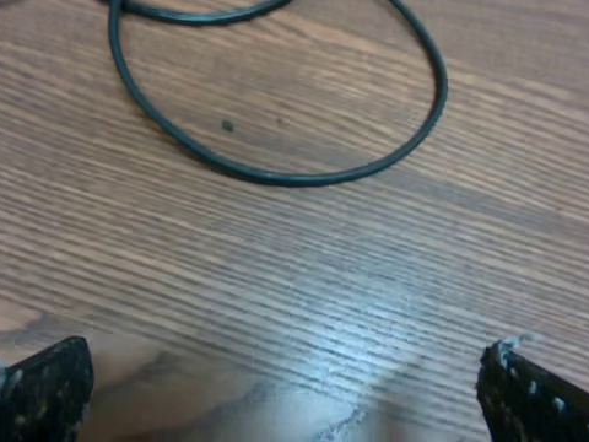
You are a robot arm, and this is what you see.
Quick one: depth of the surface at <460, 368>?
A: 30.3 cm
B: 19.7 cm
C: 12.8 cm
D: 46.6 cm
C: 12.8 cm
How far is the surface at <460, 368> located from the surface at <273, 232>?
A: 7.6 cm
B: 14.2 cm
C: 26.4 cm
A: 7.6 cm
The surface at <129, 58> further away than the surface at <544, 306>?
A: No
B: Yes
B: Yes
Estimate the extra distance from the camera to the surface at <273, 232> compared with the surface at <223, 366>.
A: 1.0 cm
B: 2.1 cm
B: 2.1 cm
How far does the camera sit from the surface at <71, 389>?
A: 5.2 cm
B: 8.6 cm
B: 8.6 cm
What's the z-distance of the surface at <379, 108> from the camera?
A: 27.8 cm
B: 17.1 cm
B: 17.1 cm
